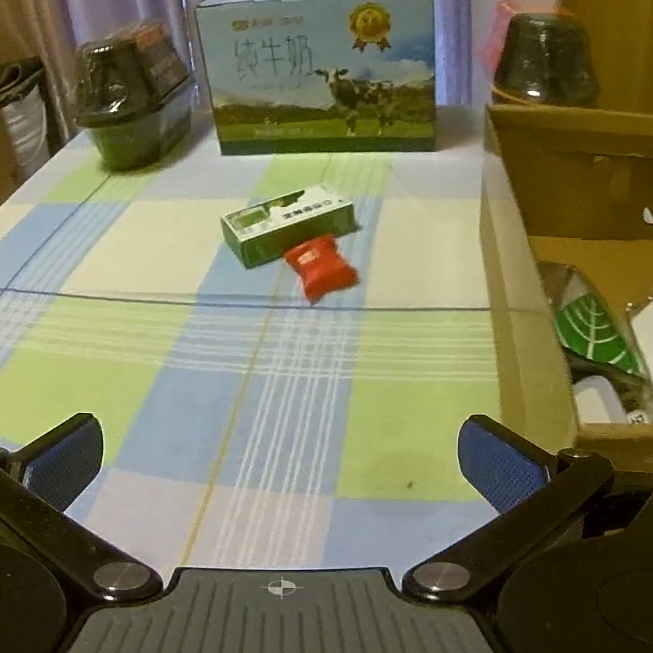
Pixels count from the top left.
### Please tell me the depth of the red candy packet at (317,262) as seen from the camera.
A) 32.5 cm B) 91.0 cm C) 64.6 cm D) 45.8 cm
D) 45.8 cm

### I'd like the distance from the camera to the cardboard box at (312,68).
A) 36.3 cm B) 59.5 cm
B) 59.5 cm

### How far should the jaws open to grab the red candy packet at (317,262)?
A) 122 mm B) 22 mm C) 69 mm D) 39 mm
D) 39 mm

